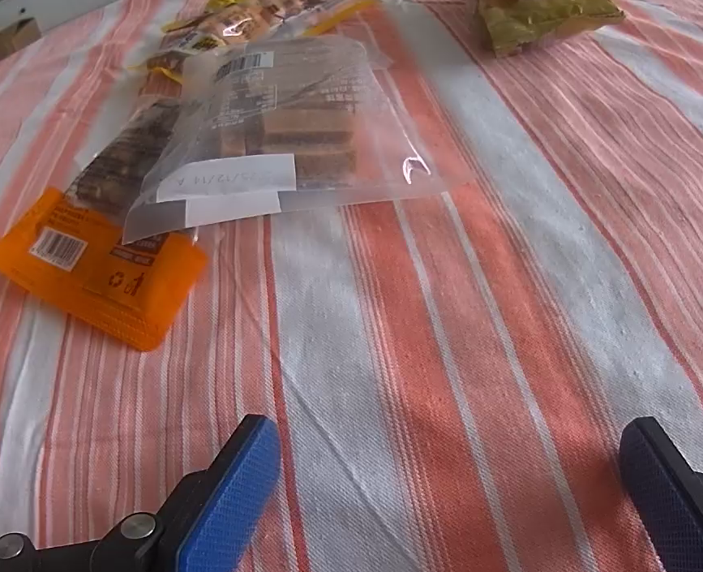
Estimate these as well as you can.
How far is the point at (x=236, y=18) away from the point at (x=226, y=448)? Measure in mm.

~257 millimetres

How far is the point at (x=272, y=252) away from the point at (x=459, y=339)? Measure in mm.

~72 millimetres

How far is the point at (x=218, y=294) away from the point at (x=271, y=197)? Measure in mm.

~37 millimetres

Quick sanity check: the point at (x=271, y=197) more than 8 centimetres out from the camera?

yes

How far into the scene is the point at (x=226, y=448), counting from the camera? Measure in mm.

~104 millimetres

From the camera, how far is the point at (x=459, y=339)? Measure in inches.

~5.4 inches

